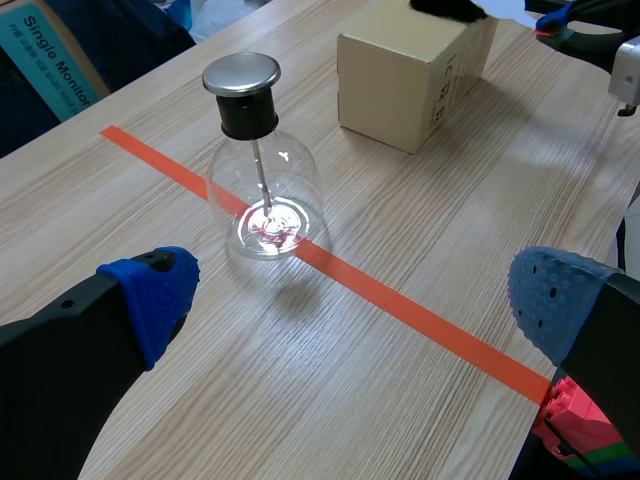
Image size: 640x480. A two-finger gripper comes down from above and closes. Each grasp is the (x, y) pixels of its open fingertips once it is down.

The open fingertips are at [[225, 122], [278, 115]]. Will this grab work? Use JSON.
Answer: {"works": false, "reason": "too_narrow"}

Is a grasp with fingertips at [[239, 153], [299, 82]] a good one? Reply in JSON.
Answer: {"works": true}

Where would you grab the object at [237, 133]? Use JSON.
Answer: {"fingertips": [[191, 130], [311, 108]]}

